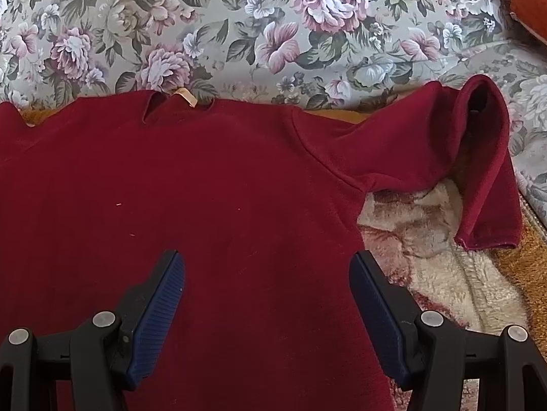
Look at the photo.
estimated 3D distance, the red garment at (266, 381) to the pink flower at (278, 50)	0.367 m
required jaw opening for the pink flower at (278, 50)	0.057 m
